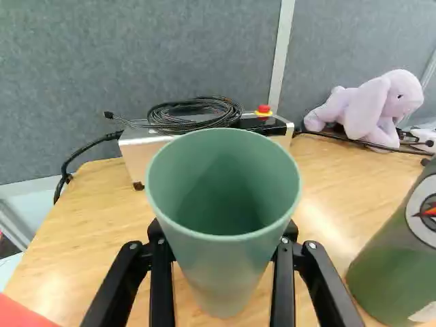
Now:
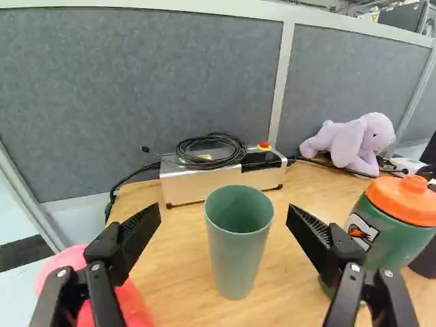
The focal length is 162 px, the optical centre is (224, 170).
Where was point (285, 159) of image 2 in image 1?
[292, 125]
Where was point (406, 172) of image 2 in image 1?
[430, 144]
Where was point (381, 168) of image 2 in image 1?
[401, 141]
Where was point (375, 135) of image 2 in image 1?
[399, 96]
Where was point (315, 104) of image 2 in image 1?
[323, 65]
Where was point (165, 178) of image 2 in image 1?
[128, 146]
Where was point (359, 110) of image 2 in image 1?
[372, 77]
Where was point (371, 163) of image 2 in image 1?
[391, 134]
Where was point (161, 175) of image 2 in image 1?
[123, 142]
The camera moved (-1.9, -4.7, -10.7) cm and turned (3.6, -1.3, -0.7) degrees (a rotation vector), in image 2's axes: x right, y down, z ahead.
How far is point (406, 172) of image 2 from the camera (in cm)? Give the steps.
In image 1: (430, 144)
Lens distortion: too large to triangulate
Depth ≈ 55.1 cm
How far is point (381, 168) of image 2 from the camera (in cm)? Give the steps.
In image 1: (401, 141)
Lens distortion: too large to triangulate
Depth ≈ 59.5 cm
